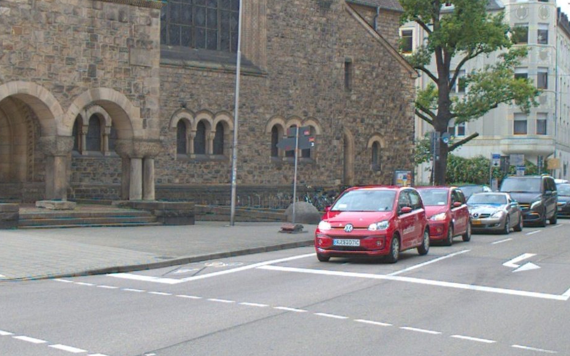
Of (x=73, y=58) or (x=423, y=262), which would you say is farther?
(x=73, y=58)

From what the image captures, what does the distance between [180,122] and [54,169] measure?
41.0ft

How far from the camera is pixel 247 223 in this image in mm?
32931

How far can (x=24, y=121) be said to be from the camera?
1345 inches

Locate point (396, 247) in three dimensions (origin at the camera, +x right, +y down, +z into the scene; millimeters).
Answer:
(2204, 1318, 19673)

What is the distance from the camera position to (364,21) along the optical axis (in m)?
55.0

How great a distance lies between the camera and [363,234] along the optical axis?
1940 centimetres

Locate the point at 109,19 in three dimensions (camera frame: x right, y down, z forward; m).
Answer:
(-5.38, -4.63, 30.16)

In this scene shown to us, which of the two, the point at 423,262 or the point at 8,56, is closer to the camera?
the point at 423,262

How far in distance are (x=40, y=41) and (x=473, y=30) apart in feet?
152

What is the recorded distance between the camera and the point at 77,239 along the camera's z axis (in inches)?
934

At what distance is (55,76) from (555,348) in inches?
862

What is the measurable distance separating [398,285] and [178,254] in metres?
6.37

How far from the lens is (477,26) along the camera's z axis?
7022 centimetres

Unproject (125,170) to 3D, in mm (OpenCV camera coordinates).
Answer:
(-5079, -230, 31318)

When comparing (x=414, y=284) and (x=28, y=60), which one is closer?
(x=414, y=284)

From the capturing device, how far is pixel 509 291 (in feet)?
49.1

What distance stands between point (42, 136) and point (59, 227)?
3639 mm

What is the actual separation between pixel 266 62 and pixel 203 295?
30807 millimetres

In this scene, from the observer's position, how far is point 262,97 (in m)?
44.1

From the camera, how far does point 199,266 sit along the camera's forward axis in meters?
19.3

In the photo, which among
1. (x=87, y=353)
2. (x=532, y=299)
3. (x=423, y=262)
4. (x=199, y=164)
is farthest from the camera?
(x=199, y=164)

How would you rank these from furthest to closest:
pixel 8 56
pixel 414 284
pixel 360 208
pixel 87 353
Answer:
pixel 8 56 > pixel 360 208 > pixel 414 284 > pixel 87 353
